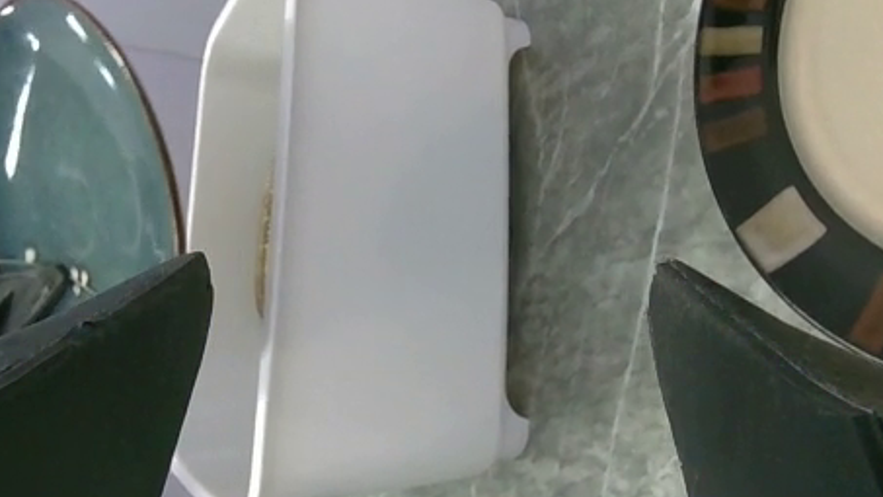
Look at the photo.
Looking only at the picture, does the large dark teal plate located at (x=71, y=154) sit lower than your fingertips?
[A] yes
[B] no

B

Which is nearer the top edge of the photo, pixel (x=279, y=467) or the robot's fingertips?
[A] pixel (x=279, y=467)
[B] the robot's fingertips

B

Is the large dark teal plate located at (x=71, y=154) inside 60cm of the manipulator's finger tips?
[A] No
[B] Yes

B

